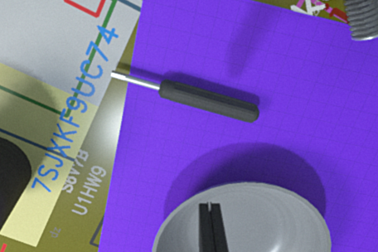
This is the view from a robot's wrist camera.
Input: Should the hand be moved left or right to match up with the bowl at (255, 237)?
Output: Right for the bowl at (255, 237).
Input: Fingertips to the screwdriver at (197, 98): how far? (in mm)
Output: Close to 86 mm.
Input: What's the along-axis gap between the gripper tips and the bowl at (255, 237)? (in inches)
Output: Close to 3.7 in.
